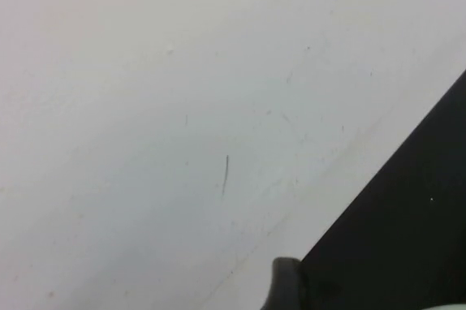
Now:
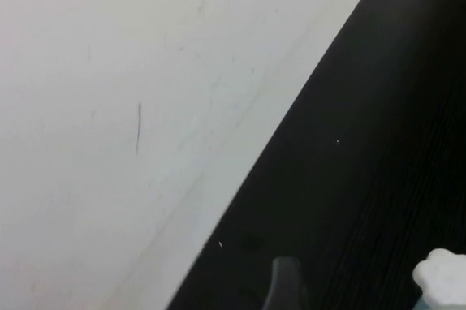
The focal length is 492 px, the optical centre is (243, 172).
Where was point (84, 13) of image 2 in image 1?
[185, 87]
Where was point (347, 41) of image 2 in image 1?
[457, 101]
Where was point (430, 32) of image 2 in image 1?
out of view
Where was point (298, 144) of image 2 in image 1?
[389, 199]
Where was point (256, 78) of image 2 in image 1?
[346, 135]
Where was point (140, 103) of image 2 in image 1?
[227, 155]
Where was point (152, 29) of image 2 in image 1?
[242, 97]
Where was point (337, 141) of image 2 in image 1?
[430, 200]
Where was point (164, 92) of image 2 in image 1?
[250, 146]
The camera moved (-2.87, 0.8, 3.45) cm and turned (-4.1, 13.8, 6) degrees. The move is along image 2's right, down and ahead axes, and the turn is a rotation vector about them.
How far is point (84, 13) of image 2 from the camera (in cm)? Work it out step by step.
Match in image 1: (185, 87)
Lens distortion: small
With the camera's turn undone = (185, 87) rotated by (4.1, -13.8, -6) degrees = (46, 57)
Disparity in y = 57 − 13 = 44 px
Pixels from centre = 57 − 172 = -115 px
Depth = (focal length × move down − pixels from centre × move ahead) ÷ disparity = (492 × 0.8 − (-115) × 3.45) ÷ 44 = (393.6 − (-396.75)) ÷ 44 = 790.35 ÷ 44 = 18.0 cm
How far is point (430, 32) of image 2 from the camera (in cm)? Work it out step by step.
Match in image 1: out of view, so can't triangulate
Depth by eye ≈ 58.1 cm
